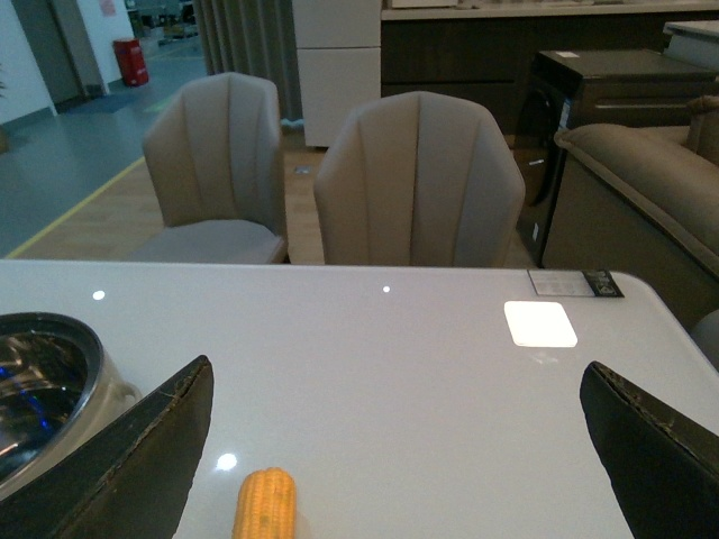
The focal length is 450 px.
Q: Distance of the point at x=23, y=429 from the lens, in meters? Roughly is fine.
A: 0.46
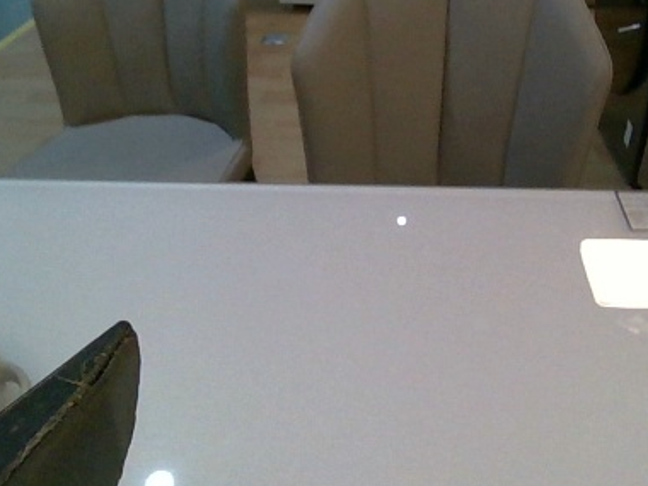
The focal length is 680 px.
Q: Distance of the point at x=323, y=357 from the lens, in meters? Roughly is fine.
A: 0.59
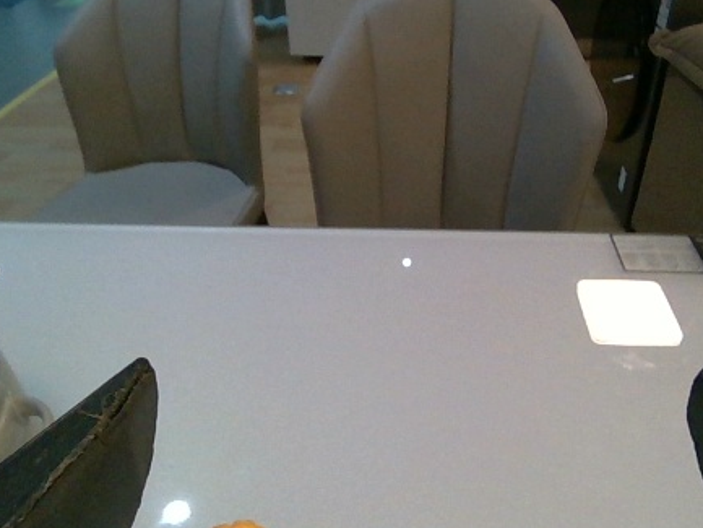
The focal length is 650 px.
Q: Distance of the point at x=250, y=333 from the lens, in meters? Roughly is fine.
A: 0.66
